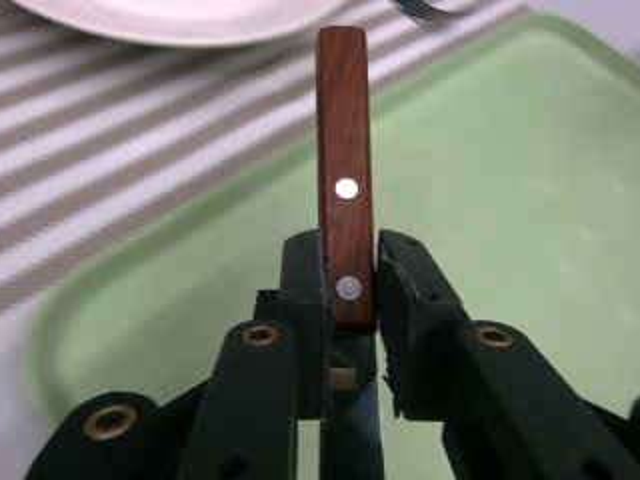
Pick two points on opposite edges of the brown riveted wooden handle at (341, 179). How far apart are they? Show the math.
Physical size ≈ 1.2 cm
Edge pixels: (318, 180), (370, 179)
Size in the image = √((370 - 318)² + (180 - 179)²) = 52 px
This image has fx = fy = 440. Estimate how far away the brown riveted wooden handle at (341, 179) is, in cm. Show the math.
Depth = focal length · physical size / size in the image = 440 · 1.2 / 52 = 10.2 cm
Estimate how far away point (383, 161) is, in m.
0.218
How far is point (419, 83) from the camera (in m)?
0.245
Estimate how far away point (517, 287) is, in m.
0.196
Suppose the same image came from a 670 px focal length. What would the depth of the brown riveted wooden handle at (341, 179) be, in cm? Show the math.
Depth = focal length · physical size / size in the image = 670 · 1.2 / 52 = 15.5 cm
